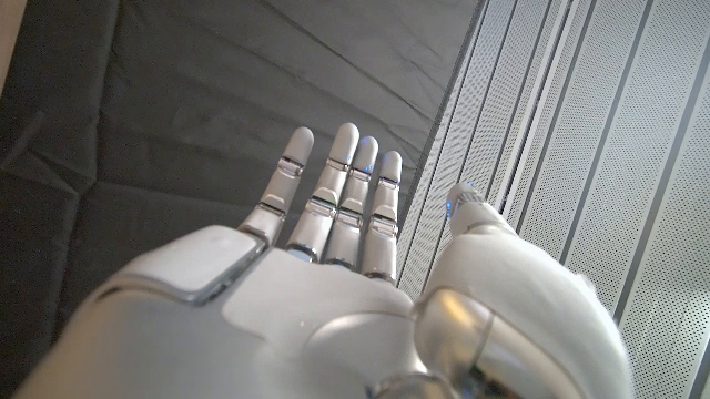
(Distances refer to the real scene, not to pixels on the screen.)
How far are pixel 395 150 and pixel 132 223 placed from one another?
2.072 feet

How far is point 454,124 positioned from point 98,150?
1565 millimetres

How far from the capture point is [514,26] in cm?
133.6

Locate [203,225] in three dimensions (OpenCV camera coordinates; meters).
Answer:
(-0.328, 0.034, 0.518)

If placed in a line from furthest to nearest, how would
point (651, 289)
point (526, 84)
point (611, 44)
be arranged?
point (526, 84)
point (611, 44)
point (651, 289)

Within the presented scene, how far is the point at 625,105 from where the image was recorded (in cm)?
95.6

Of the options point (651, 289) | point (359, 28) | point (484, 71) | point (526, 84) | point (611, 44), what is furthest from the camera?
point (484, 71)

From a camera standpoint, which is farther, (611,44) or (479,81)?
(479,81)

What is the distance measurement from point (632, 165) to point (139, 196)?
4.888 ft

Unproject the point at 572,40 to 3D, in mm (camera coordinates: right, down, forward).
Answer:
(967, -704, 1119)

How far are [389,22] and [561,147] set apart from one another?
954 millimetres

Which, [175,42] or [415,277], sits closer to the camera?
[175,42]

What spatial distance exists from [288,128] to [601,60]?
1.33 m

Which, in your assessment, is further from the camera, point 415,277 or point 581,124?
point 415,277

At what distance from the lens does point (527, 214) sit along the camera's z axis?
1149 millimetres

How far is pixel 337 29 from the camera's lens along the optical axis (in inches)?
22.22

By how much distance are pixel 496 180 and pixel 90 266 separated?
1472 millimetres

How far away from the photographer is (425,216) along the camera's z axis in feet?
5.13

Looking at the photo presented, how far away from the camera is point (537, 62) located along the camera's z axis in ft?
4.01

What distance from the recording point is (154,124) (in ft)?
1.42

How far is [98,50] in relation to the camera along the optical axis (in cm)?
37.6

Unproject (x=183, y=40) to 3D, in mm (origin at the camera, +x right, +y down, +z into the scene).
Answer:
(-304, -268, 426)

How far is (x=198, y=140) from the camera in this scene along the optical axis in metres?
0.47
